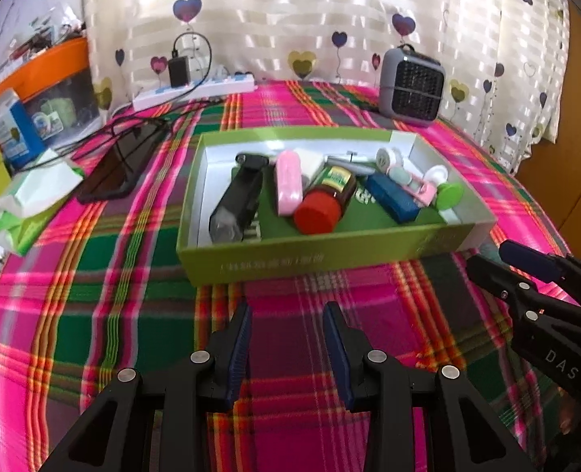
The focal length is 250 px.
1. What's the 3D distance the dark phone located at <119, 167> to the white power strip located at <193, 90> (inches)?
11
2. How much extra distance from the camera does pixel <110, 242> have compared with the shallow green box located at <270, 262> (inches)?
1
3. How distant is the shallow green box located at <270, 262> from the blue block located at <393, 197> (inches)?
5
